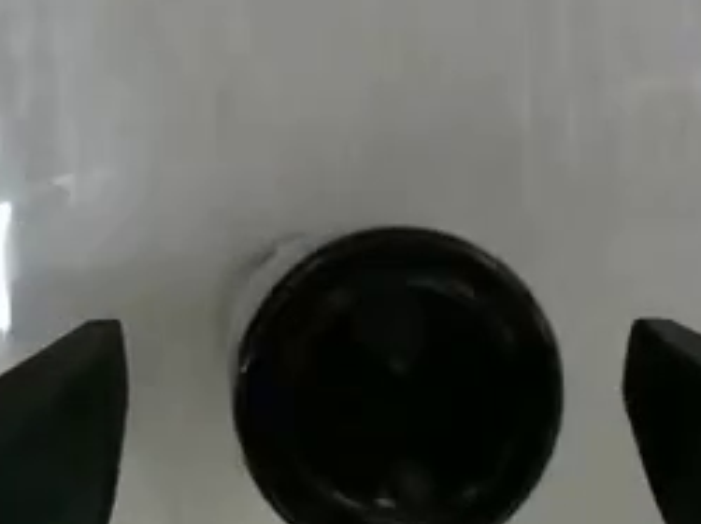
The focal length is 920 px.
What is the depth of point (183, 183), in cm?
22.3
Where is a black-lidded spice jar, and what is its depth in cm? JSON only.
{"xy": [396, 388], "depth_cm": 12.3}
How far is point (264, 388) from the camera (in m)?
0.12
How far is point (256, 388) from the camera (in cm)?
12.2
